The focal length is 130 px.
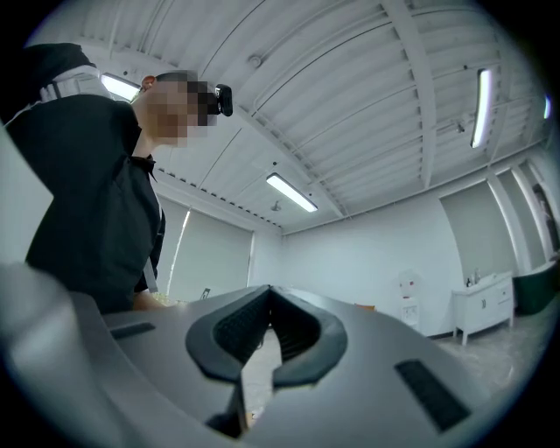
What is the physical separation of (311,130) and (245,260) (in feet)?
10.157

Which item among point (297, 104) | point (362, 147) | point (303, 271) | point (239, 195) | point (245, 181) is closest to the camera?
point (297, 104)

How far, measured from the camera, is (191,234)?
99.37 inches

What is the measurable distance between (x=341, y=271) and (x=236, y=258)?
2.491 meters

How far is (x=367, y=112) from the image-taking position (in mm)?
1099

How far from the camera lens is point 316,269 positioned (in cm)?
308.6

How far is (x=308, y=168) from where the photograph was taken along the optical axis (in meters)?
2.013

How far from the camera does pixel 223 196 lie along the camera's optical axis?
284.1 centimetres

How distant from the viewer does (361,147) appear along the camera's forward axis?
1.541 metres

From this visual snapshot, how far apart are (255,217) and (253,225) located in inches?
9.18

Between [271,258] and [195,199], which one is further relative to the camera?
[271,258]

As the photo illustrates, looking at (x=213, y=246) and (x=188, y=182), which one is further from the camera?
(x=213, y=246)

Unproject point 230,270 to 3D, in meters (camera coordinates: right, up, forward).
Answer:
(-1.028, -1.196, 2.922)

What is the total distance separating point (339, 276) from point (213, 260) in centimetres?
283.5

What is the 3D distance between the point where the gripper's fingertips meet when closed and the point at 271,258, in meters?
3.740

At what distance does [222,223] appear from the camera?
309.9cm

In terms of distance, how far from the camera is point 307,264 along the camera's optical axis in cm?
330.1

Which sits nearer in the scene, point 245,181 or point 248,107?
point 248,107

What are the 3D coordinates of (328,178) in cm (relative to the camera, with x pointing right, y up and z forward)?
(97.9, 74.7, 218.8)

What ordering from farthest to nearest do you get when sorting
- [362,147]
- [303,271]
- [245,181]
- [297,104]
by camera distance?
[303,271] > [245,181] > [362,147] > [297,104]

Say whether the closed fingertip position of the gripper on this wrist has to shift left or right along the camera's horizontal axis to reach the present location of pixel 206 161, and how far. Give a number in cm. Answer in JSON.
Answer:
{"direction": "left", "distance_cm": 110.9}

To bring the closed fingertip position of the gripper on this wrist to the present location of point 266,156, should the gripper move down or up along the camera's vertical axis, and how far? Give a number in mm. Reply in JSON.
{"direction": "up", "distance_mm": 1026}

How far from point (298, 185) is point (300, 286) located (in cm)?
252.4

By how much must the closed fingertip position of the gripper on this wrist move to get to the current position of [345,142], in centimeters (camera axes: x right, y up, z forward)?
(99.2, 113.7, 141.7)

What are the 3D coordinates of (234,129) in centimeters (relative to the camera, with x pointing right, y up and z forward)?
(-50.5, 119.2, 146.8)

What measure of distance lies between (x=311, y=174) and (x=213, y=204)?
7.007ft

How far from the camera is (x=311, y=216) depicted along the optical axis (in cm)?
344.9
